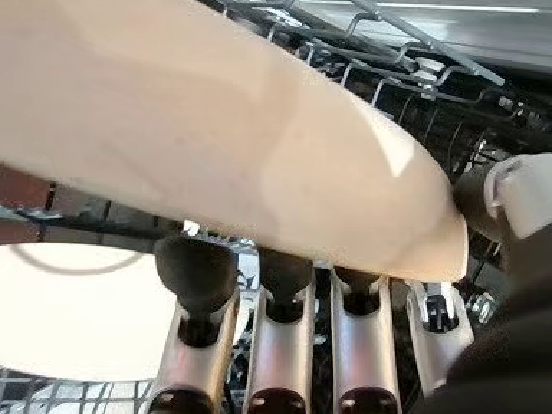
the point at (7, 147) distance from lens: 6 cm
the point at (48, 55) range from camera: 6 cm
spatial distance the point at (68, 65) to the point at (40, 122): 1 cm
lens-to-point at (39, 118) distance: 6 cm
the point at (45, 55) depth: 6 cm
